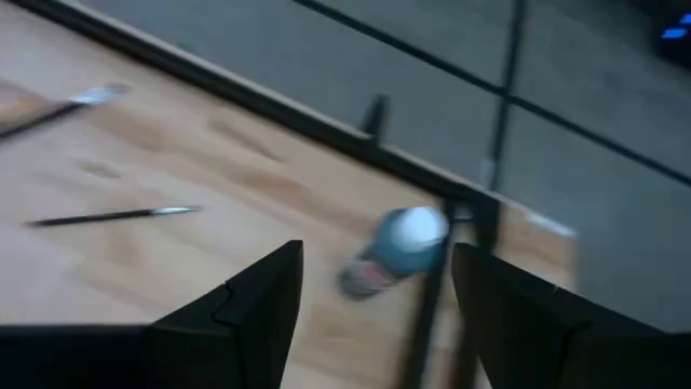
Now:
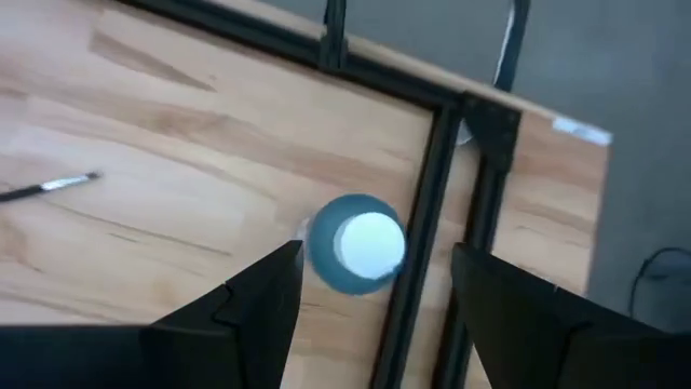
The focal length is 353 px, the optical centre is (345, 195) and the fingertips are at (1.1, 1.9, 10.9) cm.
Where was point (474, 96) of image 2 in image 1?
[470, 189]
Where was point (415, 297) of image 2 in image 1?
[425, 336]
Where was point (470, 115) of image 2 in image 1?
[469, 203]
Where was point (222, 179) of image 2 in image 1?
[284, 223]
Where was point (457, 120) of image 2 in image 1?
[459, 204]
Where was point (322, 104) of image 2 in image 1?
[362, 182]
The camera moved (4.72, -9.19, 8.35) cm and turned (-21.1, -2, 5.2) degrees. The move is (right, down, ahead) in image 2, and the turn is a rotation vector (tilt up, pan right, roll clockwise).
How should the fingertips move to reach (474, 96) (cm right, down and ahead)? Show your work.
Same point in image 1: (470, 189)
Lens distortion: small
With the camera's turn undone = (470, 189) rotated by (21.1, 2, -5.2) degrees = (488, 37)
Disparity in y = 37 - 96 = -59 px
Pixels from centre = 37 - 195 = -158 px
Depth = (focal length × move down - pixels from centre × move ahead) / disparity = (353 × (-9.19) - (-158) × 8.35) / (-59) = (-3244.07 - (-1319.3)) / (-59) = -1924.77 / (-59) = 32.6 cm
Right of the camera = (x - centre x) × depth / focal length = (474 - 345) × 32.6 / 353 = 11.9 cm
Down from the camera = (y - centre y) × depth / focal length = (96 - 195) × 32.6 / 353 = -9.1 cm
From the fingertips = (right, down, depth) - fingertips = (11.9, -9.1, 32.6) - (1.1, 1.9, 10.9) = (10.8, -11.0, 21.7) cm
Is that point where the fingertips would close? no
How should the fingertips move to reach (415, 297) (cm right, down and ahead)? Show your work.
Same point in image 1: (425, 336)
Lens distortion: small
With the camera's turn undone = (425, 336) rotated by (21.1, 2, -5.2) degrees = (438, 192)
Disparity in y = 192 - 297 = -105 px
Pixels from centre = 192 - 195 = -3 px
Depth = (focal length × move down - pixels from centre × move ahead) / disparity = (353 × (-9.19) - (-3) × 8.35) / (-105) = (-3244.07 - (-25.05)) / (-105) = -3219.02 / (-105) = 30.7 cm
Right of the camera = (x - centre x) × depth / focal length = (415 - 345) × 30.7 / 353 = 6.1 cm
Down from the camera = (y - centre y) × depth / focal length = (297 - 195) × 30.7 / 353 = 8.9 cm
From the fingertips = (right, down, depth) - fingertips = (6.1, 8.9, 30.7) - (1.1, 1.9, 10.9) = (5.0, 7.0, 19.8) cm
Is that point where the fingertips would close? no
